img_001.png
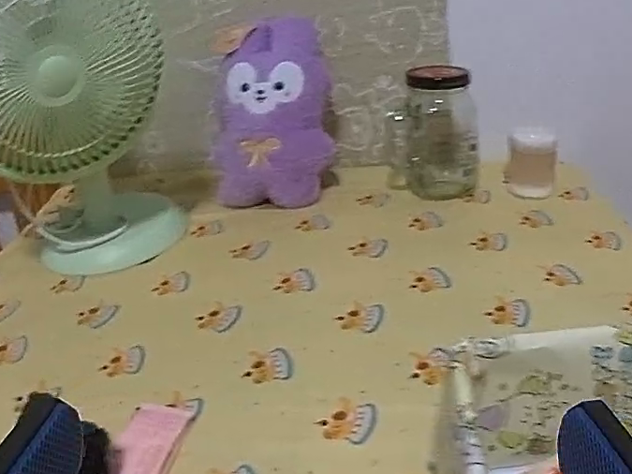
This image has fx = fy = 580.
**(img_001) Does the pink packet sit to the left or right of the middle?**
left

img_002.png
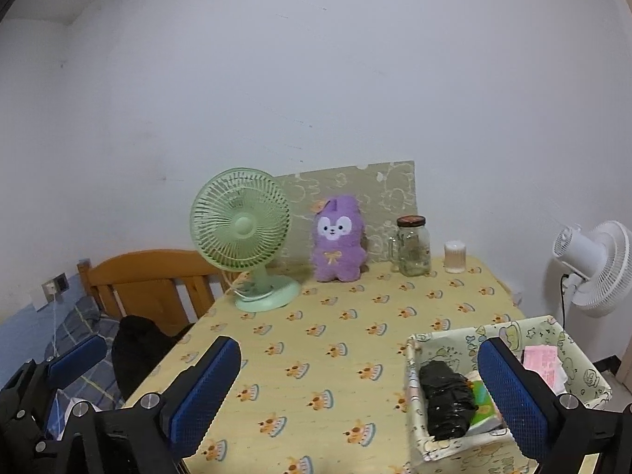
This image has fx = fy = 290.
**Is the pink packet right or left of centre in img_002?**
right

